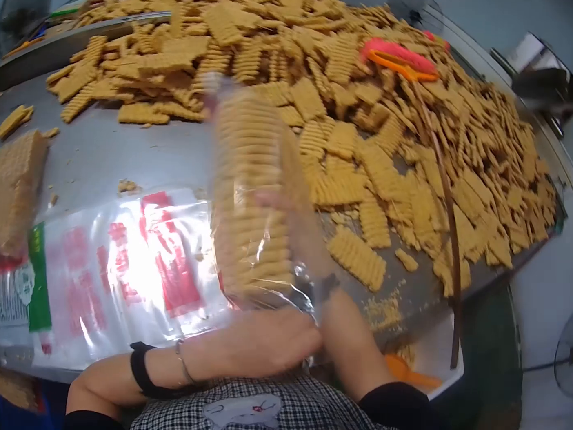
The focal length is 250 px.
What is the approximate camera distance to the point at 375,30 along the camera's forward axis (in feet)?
2.62

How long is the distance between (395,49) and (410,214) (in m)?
0.57

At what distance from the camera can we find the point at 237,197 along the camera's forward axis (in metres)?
0.32

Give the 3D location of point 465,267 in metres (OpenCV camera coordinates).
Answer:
(0.541, 0.158, 0.610)

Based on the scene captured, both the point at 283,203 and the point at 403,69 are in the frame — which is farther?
the point at 403,69

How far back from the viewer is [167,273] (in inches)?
17.32

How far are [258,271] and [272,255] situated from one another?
0.089 feet

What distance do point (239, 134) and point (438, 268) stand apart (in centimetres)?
61.0

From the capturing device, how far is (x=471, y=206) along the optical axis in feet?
2.38

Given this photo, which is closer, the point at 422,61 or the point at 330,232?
the point at 330,232

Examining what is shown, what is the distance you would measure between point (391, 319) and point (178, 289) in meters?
0.47

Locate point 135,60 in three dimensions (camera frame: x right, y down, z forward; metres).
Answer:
(-0.414, -0.425, 0.504)

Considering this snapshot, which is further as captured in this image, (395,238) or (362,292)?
(395,238)

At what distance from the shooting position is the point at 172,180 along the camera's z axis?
1.752 feet

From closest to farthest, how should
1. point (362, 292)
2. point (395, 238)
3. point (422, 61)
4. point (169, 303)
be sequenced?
1. point (169, 303)
2. point (362, 292)
3. point (395, 238)
4. point (422, 61)

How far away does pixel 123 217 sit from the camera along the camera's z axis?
0.45 metres

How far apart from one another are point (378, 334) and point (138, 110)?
83.5 centimetres

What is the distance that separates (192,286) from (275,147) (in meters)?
0.30

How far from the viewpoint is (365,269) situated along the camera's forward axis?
54.3 centimetres

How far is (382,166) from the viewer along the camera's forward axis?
0.64 meters

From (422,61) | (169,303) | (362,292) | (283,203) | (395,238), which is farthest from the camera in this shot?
(422,61)

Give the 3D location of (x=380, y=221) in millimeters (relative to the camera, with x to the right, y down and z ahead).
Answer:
(241, 18, 614)

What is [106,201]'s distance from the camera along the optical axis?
465 millimetres
